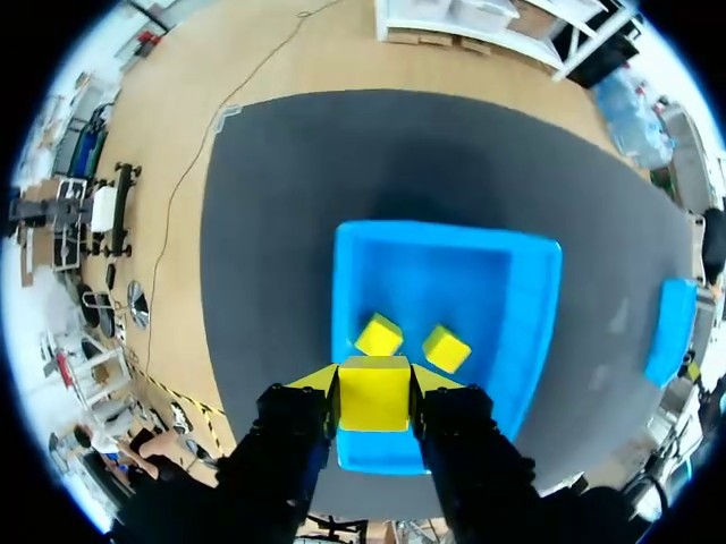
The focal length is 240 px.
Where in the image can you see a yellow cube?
[374,398]

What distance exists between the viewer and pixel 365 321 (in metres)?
0.22

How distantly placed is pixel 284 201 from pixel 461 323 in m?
0.21

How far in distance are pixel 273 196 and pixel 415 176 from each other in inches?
5.59

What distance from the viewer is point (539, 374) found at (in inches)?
6.14

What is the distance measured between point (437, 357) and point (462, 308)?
5.4cm

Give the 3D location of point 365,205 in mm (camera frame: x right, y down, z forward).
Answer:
(-8, -67, 217)

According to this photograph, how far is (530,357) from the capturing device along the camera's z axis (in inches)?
6.50

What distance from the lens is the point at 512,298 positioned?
0.21 metres

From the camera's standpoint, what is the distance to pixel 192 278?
0.24m

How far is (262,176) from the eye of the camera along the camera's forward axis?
21.6 cm

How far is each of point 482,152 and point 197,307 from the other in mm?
374

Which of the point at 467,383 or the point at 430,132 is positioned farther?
the point at 467,383

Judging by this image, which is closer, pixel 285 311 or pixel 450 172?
pixel 450 172

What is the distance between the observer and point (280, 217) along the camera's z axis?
22.0 centimetres

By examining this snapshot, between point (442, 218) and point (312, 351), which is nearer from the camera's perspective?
point (442, 218)

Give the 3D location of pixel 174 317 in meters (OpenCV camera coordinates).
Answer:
(-0.283, 0.057, 0.246)

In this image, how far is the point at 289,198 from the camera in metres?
0.22
